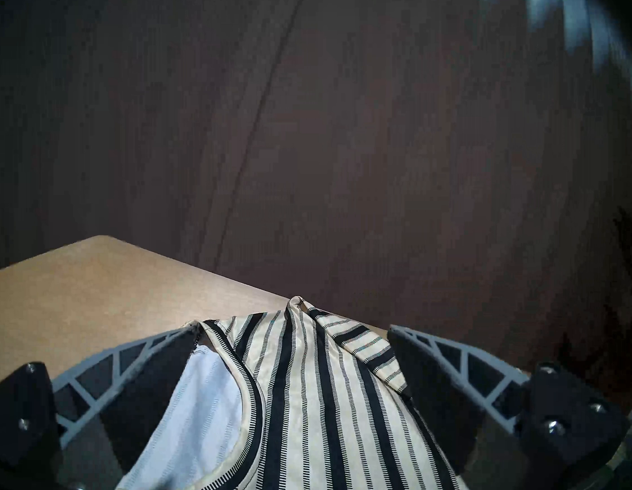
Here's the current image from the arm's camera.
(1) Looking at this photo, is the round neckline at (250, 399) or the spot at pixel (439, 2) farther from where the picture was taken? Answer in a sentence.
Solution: The spot at pixel (439, 2) is further.
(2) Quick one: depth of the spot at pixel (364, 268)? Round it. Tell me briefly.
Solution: 102cm or so.
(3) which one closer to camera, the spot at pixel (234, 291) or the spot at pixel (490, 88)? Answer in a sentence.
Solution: It's the spot at pixel (234, 291).
